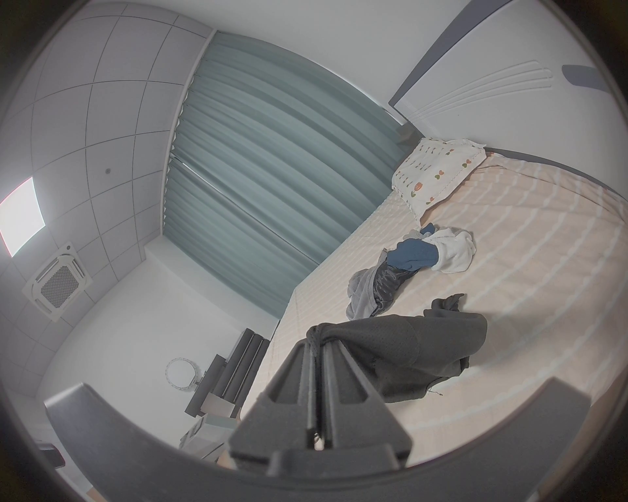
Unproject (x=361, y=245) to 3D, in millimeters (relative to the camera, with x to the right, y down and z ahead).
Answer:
(325, -37, 1111)

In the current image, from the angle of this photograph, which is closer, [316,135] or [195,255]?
[316,135]

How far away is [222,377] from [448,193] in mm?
3091

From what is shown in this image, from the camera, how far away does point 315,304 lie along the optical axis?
116.9 cm

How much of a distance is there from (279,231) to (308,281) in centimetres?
71.9

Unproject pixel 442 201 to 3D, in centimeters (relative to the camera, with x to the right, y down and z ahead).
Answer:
(55.1, -21.1, 59.7)

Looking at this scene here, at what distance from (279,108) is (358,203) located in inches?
46.51

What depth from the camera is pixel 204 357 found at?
85.20 inches

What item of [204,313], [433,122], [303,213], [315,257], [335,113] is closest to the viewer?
[433,122]

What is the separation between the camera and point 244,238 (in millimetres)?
2172

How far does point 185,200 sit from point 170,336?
7.070 ft

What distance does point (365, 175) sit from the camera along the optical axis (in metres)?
1.46

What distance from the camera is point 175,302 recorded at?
236.0 centimetres

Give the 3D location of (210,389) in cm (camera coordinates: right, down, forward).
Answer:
(-142.8, 190.5, 169.7)

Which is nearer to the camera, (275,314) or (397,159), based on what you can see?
(397,159)

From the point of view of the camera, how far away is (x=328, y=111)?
1.22 meters

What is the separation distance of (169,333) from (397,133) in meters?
3.96

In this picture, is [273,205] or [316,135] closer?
[316,135]

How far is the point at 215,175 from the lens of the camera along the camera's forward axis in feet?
5.75

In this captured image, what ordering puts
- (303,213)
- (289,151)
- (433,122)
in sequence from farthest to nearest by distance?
(303,213), (289,151), (433,122)

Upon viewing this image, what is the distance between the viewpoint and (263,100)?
1234 millimetres

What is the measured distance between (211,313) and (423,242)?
10.640ft

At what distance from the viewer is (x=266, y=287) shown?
8.599 ft
